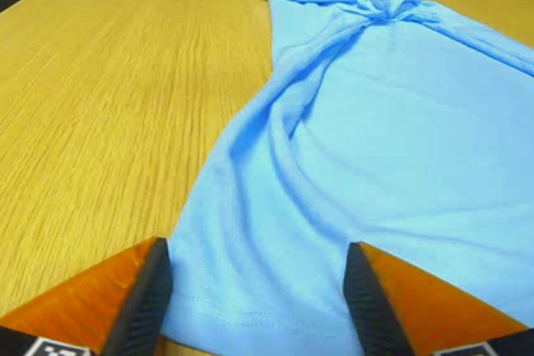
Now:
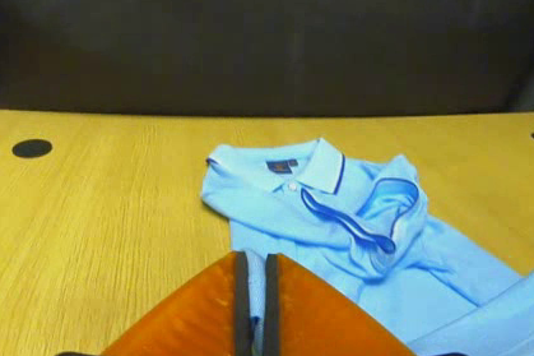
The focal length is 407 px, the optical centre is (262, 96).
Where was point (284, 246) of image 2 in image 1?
[310, 8]
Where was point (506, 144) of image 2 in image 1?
out of view
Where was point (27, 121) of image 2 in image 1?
out of view
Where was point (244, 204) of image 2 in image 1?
out of view
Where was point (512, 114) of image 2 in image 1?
out of view
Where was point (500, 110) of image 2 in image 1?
out of view
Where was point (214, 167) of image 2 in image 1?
out of view
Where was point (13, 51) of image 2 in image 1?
out of view
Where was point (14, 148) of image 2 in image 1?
out of view
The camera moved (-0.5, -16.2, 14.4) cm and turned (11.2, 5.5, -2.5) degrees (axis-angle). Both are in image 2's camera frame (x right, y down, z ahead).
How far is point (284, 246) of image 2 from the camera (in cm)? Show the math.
Match in image 1: (310, 8)
Lens distortion: too large to triangulate
Depth ≈ 31.1 cm
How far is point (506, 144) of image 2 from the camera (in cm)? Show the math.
Match in image 1: out of view, so can't triangulate
Depth ≈ 54.9 cm
